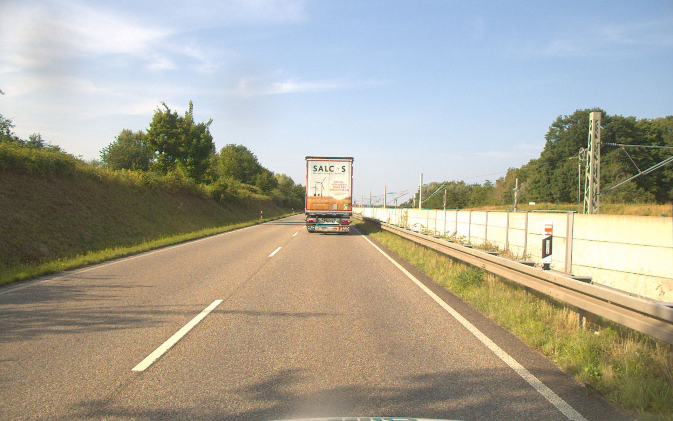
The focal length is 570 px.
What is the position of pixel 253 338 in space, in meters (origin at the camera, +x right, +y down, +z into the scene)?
(-1.01, 1.44, 6.51)

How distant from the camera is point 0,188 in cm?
1913

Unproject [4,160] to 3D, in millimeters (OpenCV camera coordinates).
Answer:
(-12592, -1665, 21128)

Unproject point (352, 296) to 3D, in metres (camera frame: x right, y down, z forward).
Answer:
(0.17, 1.44, 9.56)

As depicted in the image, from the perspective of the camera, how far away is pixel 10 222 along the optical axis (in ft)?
56.0

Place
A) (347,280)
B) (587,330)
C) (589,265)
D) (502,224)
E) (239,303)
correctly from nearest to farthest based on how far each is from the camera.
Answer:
1. (587,330)
2. (239,303)
3. (347,280)
4. (589,265)
5. (502,224)

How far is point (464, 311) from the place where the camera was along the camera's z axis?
8.32 m

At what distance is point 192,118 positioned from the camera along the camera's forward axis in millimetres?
49585

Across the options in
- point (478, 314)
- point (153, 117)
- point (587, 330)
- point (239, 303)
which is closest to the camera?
point (587, 330)

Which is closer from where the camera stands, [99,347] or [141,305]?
[99,347]

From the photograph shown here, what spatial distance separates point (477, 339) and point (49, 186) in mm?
21040

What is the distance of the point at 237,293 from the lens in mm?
9799

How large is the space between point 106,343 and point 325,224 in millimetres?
30184

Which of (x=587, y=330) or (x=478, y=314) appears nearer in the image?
(x=587, y=330)

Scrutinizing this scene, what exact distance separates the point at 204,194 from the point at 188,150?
7066 millimetres

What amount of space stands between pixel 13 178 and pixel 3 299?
46.2 feet

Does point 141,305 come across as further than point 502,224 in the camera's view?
No

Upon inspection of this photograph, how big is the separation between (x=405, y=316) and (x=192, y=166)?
43811mm

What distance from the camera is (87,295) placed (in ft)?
30.5

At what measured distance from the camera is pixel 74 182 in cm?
2609

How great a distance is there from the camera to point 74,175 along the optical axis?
26.6 meters

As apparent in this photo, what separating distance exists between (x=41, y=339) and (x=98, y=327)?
2.33 ft

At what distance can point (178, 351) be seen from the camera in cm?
589
